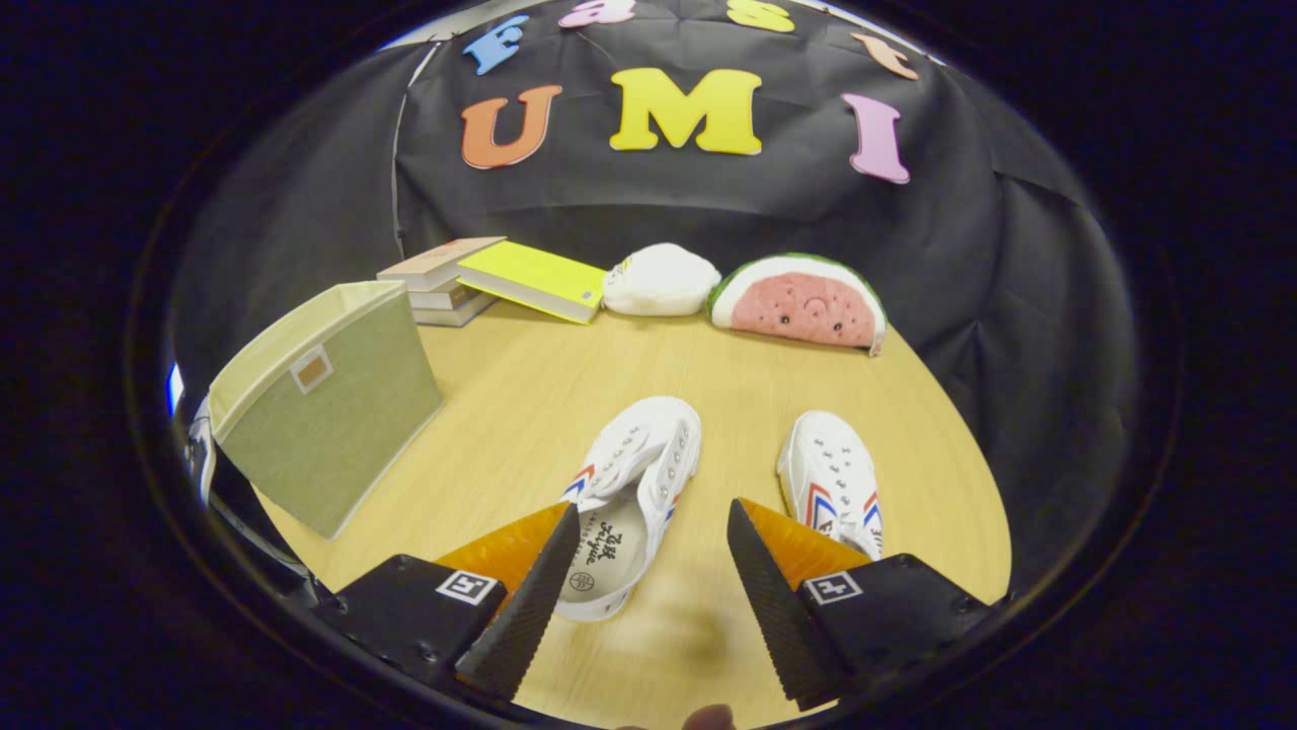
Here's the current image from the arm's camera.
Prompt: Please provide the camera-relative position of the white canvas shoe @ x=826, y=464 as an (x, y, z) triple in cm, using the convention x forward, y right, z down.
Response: 22.4, 13.3, 8.3

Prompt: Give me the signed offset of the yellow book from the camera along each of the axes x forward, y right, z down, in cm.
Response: 50.9, -25.9, -20.8

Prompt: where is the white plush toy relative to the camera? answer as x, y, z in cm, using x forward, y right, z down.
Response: 48.6, 0.3, -16.0

